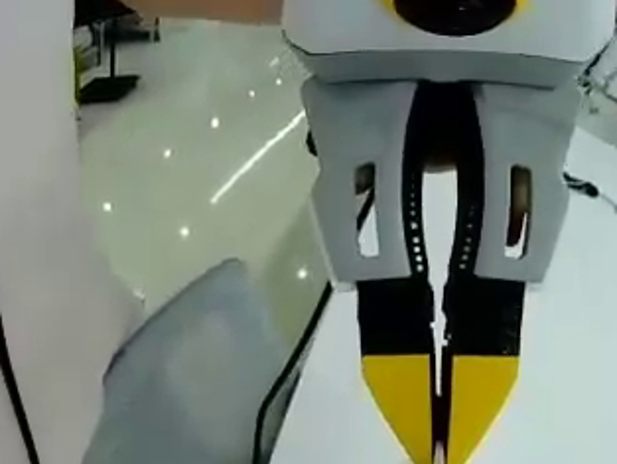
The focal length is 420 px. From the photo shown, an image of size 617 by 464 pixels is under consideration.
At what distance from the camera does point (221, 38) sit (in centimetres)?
458.5

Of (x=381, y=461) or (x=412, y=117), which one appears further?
(x=381, y=461)

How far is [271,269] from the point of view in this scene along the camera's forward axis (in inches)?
79.03

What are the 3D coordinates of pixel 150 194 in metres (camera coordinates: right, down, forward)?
(-0.929, -0.260, 2.325)

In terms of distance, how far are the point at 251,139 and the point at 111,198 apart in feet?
3.437

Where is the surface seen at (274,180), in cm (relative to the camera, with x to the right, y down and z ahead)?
(-21.3, -31.6, 254.8)

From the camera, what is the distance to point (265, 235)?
2175mm

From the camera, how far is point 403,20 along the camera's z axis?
85mm

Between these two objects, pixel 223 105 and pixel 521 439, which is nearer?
pixel 521 439

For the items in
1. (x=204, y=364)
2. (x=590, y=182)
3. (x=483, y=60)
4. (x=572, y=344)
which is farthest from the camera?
(x=590, y=182)

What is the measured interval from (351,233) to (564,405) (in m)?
0.506

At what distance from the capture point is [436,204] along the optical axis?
0.737 metres

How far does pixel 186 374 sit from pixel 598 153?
1508 millimetres

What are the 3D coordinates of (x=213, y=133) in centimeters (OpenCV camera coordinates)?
(-69.9, -72.1, 289.7)

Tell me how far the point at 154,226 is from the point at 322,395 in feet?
6.310

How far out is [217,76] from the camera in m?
3.716

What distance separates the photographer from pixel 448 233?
67.5 cm

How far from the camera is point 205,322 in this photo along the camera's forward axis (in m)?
0.357

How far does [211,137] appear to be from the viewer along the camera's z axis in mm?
2855

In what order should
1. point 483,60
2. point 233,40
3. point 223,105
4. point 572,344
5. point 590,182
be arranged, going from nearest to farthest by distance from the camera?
point 483,60, point 572,344, point 590,182, point 223,105, point 233,40

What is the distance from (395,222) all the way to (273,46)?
4968 millimetres

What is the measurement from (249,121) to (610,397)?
298.1 centimetres

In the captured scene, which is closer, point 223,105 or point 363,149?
point 363,149
